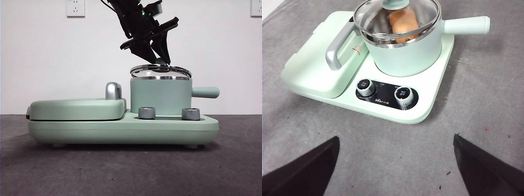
Along the gripper's forward direction, how far do the fingertips have left to the steamer at column 405, row 53 (centimetres)? Roughly is fine.
22
need the TCP aimed at the orange-brown potato at column 403, row 21, camera frame up or down?
up
Quick check: fingertips to the orange-brown potato at column 403, row 21, along the approach axis, how far (centimetres)? Roughly is fine.
26
From what the wrist cam shows, up or down to be dead-on the steamer at column 405, row 53?
up
